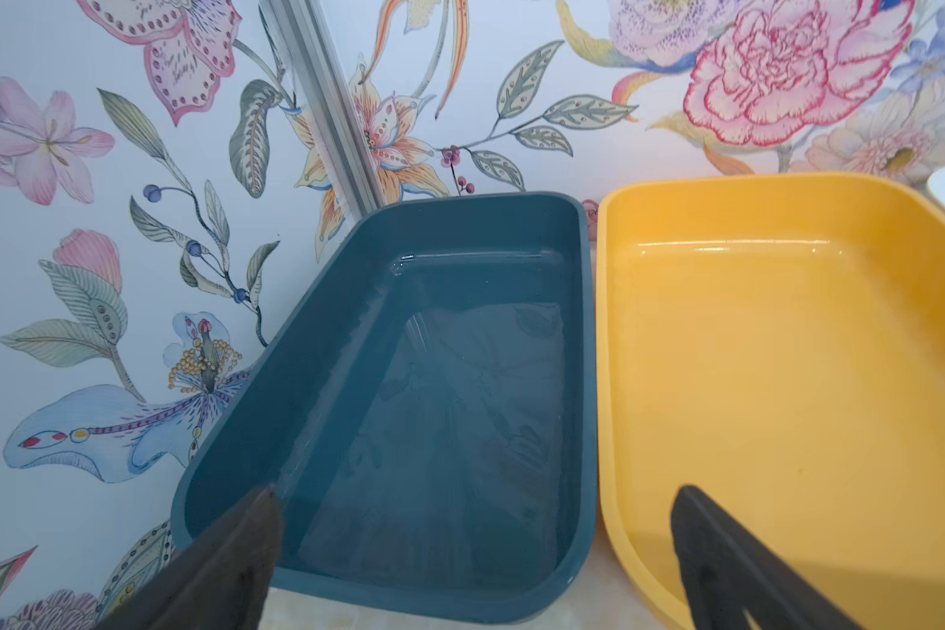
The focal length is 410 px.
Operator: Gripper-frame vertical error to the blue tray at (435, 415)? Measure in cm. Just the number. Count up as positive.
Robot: -15.5
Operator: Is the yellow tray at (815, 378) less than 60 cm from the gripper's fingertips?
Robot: yes
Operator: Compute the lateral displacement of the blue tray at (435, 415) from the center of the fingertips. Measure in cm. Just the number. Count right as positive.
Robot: -3.5
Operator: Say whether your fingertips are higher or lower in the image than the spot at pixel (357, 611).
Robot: higher
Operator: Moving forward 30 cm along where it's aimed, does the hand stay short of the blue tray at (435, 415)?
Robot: no
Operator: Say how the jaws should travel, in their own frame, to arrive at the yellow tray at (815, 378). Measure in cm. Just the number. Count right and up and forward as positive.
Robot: [24.4, -10.4, 17.0]
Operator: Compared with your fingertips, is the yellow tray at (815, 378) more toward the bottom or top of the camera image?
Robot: top
